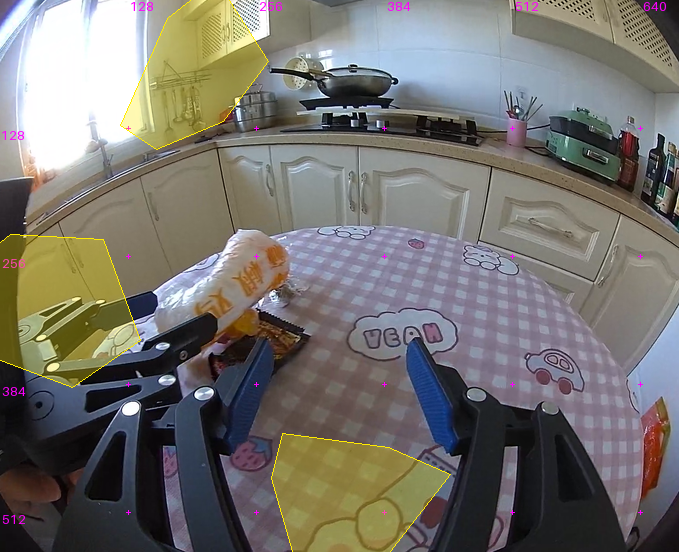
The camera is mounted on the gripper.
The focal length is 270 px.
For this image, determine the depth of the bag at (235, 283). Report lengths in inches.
7.1

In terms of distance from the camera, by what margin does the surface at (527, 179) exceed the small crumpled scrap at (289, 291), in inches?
10.8

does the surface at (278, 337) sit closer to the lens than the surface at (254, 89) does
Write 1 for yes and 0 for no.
1

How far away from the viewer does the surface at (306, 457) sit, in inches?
5.6

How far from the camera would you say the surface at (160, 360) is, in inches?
3.9

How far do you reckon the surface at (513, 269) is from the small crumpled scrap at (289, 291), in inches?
10.6

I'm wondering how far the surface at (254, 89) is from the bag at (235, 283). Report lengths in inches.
62.0

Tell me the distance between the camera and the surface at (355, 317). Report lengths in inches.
9.6

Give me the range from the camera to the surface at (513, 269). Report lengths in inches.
11.3

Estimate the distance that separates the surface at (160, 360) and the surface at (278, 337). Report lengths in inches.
5.0

